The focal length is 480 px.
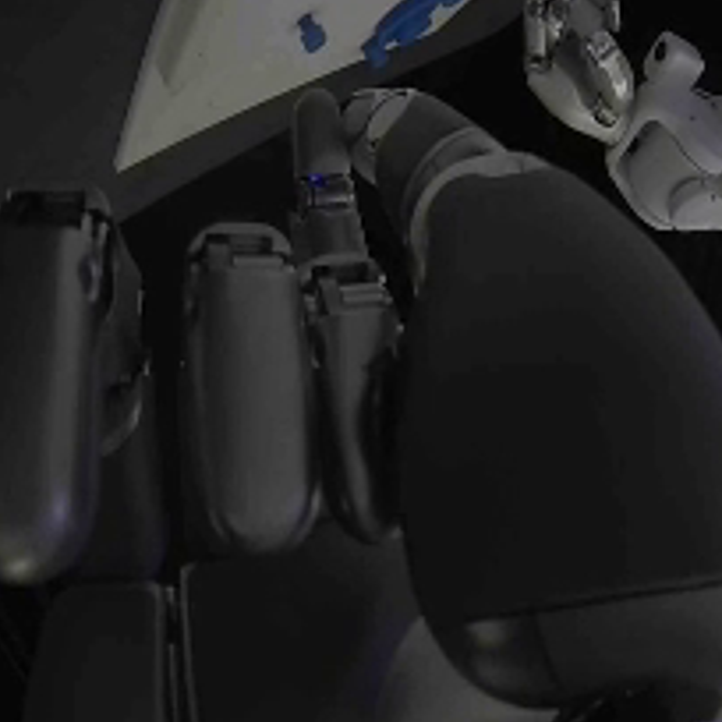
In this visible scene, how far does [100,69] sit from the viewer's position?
0.169 m

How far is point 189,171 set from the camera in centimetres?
40.0

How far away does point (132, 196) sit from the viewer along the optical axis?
34.4 centimetres

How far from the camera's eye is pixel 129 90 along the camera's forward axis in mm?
202

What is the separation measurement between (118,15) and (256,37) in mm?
71

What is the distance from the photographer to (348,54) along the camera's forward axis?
361 millimetres

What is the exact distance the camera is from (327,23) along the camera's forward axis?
24.8 centimetres

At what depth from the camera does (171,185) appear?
399 millimetres

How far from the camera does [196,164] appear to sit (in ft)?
1.299

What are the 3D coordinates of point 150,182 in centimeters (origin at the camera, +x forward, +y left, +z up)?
(35.0, 17.0, 10.6)

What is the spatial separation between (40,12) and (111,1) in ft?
0.091

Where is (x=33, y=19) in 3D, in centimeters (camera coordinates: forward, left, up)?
(11.7, 10.8, 7.9)

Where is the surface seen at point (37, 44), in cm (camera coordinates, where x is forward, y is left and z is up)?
(12.8, 11.4, 7.8)

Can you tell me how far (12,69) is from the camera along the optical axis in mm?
128
